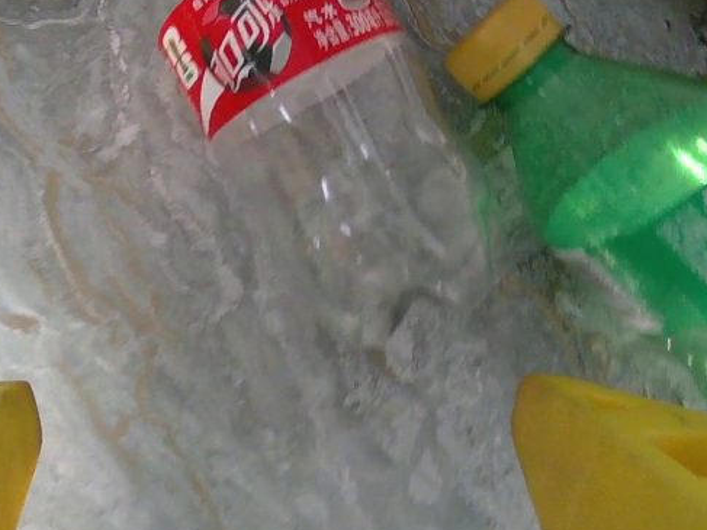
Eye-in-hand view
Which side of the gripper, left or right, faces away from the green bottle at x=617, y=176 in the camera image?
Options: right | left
left

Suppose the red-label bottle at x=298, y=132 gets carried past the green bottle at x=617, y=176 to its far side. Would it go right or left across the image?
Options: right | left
right

